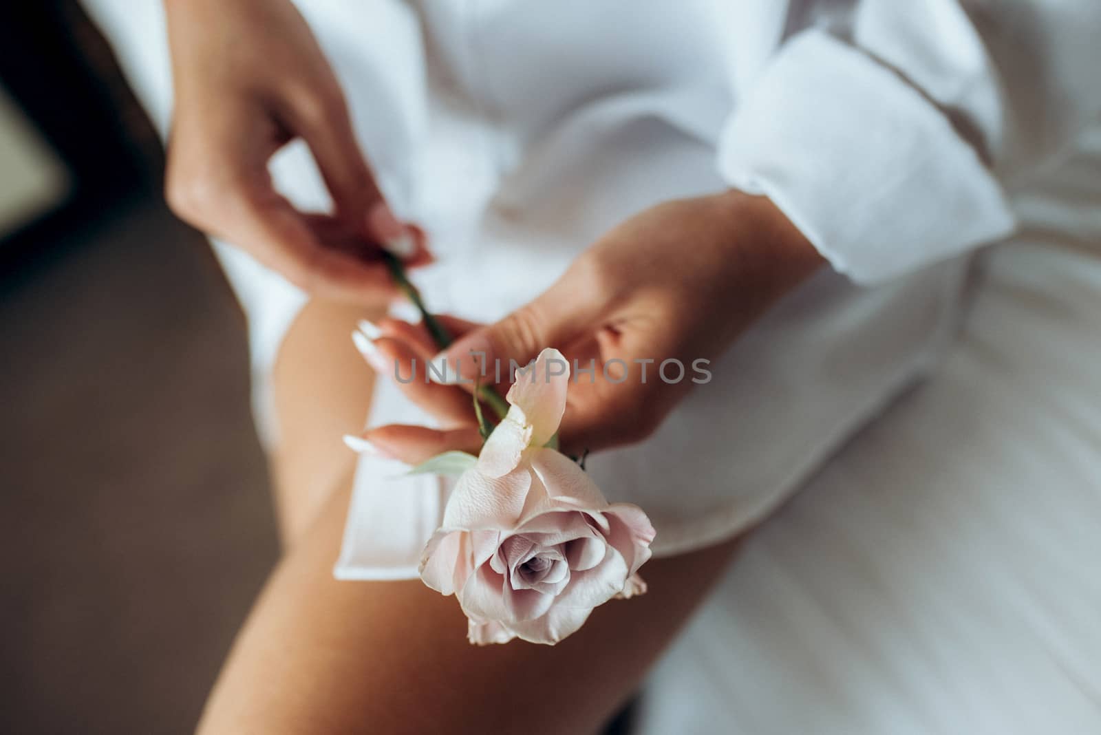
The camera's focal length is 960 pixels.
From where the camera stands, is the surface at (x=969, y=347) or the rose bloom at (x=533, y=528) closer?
The rose bloom at (x=533, y=528).
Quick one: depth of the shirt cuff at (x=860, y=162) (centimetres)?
38.3 centimeters.
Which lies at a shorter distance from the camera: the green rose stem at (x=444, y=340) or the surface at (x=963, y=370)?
The green rose stem at (x=444, y=340).
